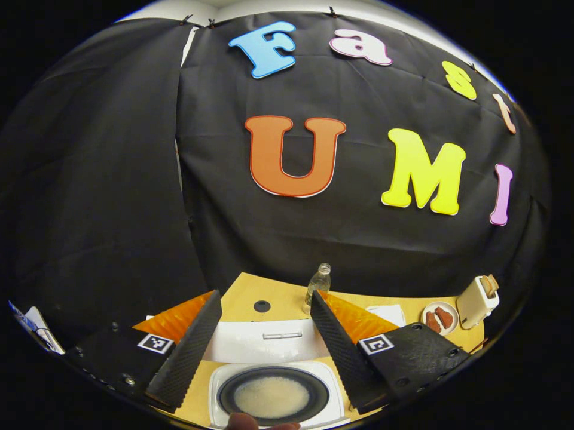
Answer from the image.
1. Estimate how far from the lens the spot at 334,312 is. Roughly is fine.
Looks like 11 cm.
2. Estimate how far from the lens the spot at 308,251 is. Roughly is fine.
Looks like 65 cm.
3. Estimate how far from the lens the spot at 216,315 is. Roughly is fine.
Looks like 12 cm.
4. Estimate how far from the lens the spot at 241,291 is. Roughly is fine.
Looks like 56 cm.
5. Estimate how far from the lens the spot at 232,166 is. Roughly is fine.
Looks like 61 cm.
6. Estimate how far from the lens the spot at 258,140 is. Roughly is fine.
Looks like 56 cm.
